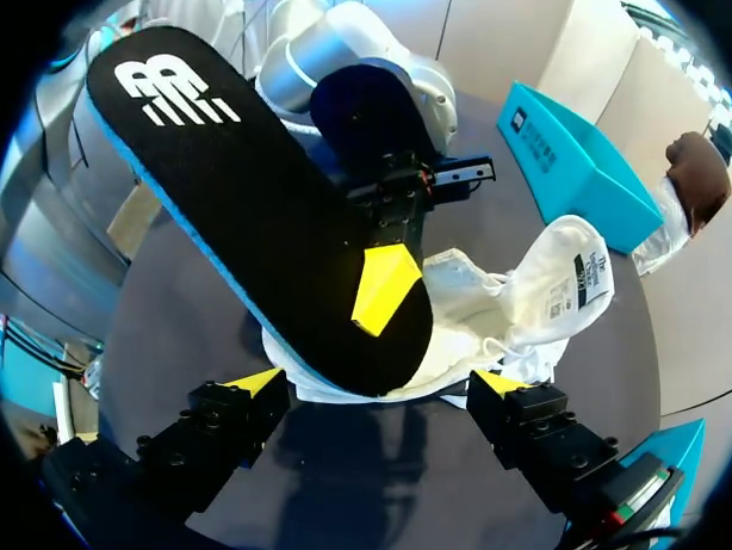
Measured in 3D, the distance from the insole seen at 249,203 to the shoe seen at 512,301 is 16.8 centimeters.
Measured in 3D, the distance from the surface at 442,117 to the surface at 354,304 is 19.2 centimeters.
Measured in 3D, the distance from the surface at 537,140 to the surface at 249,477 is 64.5 centimeters.
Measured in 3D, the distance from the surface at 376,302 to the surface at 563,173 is 38.9 centimeters.
